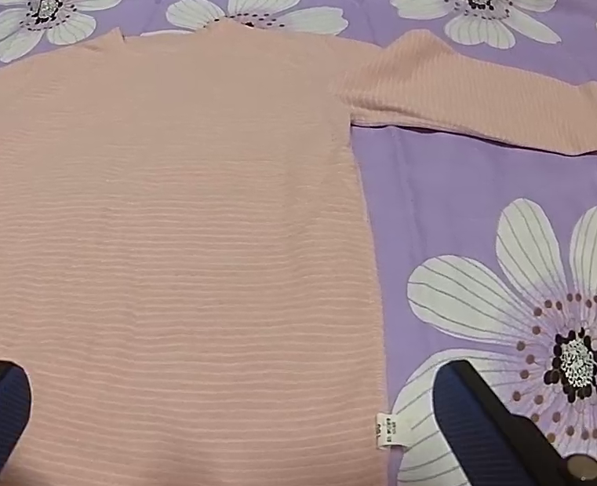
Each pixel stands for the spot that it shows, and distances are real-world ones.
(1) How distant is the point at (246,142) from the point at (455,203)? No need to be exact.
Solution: 0.17 metres
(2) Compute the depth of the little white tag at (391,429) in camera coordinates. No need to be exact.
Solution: 0.24 metres
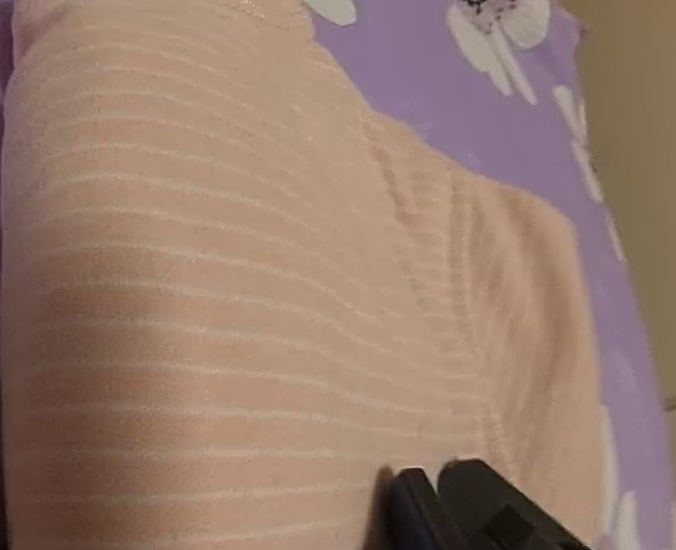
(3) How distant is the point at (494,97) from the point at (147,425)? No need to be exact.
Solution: 0.41 metres
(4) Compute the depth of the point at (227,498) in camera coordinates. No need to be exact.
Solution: 0.08 metres
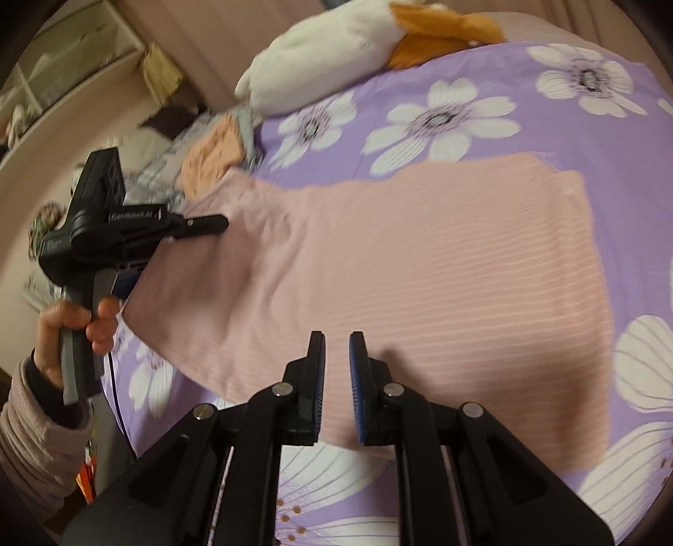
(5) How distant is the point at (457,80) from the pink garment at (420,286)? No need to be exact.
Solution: 0.41 metres
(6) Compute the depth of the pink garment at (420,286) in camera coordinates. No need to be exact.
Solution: 0.17 metres
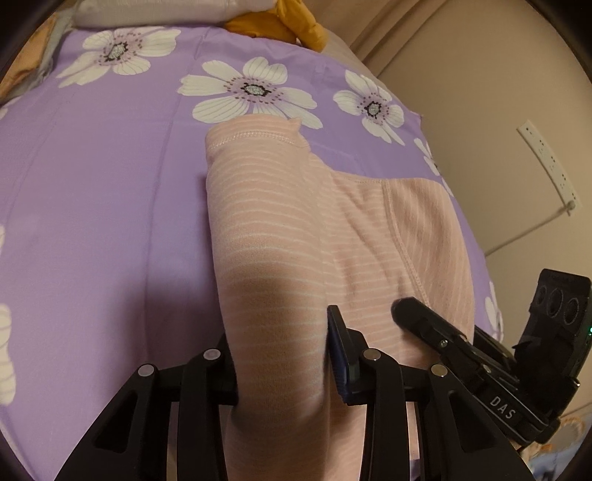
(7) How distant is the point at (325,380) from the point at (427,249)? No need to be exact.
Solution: 0.11 metres
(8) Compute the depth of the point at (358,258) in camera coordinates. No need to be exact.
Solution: 0.15 metres
